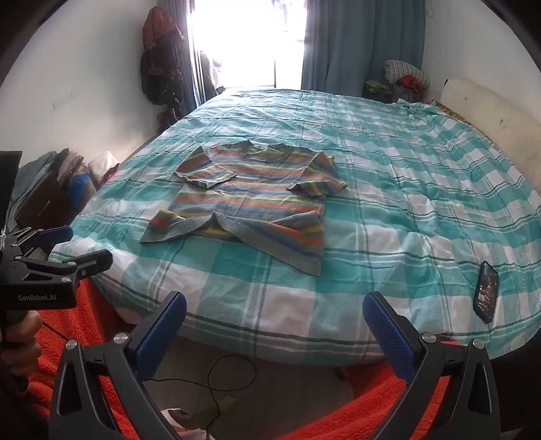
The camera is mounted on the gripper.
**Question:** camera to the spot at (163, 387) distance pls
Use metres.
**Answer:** Maybe 0.531 metres.

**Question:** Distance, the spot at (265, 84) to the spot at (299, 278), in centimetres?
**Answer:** 311.4 centimetres or so.

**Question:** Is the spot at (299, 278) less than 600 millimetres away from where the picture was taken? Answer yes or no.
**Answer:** Yes.

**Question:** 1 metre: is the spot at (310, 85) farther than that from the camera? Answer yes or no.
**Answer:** Yes.

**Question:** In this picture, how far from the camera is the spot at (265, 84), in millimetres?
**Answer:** Looks like 2476 millimetres.

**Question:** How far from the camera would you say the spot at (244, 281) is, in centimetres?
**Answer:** Depth: 32.0 centimetres.

